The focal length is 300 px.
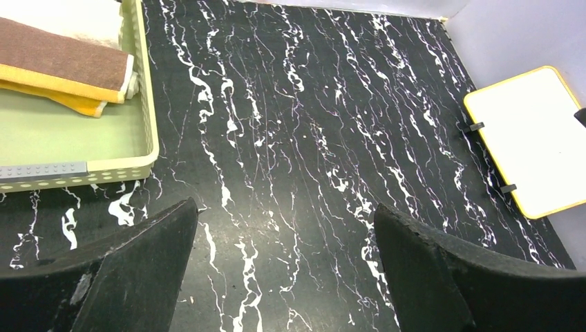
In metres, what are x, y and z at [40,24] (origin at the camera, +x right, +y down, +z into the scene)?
(-0.285, -0.167, 0.341)

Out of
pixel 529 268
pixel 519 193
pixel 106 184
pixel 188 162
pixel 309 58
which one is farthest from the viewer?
pixel 519 193

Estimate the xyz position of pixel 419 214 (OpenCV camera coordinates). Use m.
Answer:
(0.237, 0.082, 0.535)

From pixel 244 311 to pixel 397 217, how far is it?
0.306m

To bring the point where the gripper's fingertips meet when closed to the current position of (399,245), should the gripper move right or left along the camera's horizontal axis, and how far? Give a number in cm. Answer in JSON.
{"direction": "right", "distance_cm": 4.4}

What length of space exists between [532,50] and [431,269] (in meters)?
0.883

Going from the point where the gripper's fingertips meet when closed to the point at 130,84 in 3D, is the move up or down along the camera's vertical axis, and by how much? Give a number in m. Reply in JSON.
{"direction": "up", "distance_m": 0.124}

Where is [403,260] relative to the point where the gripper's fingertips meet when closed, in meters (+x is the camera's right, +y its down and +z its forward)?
(0.044, 0.015, -0.041)

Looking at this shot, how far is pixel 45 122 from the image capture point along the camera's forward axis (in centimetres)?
35.0

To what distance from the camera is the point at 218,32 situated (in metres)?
0.504

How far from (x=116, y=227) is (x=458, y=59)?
2.864 feet

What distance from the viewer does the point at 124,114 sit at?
388 mm

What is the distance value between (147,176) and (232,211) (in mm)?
115

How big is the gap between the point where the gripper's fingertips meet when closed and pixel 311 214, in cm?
30.5

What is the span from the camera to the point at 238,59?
0.501 m

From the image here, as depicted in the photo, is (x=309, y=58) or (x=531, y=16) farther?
(x=531, y=16)

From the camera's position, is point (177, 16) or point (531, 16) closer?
point (177, 16)

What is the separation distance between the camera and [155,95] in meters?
0.419

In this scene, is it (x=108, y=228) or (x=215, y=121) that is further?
(x=215, y=121)

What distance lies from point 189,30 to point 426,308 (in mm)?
516

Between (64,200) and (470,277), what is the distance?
394mm

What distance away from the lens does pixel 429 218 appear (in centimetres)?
54.0

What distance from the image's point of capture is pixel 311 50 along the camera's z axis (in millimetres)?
578

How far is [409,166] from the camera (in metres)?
0.569

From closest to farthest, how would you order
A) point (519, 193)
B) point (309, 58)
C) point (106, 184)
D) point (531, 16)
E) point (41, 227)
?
point (41, 227), point (106, 184), point (309, 58), point (519, 193), point (531, 16)

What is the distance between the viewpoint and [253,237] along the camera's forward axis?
1.316 ft

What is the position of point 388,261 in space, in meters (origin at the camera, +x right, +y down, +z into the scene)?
(0.042, 0.039, 0.125)
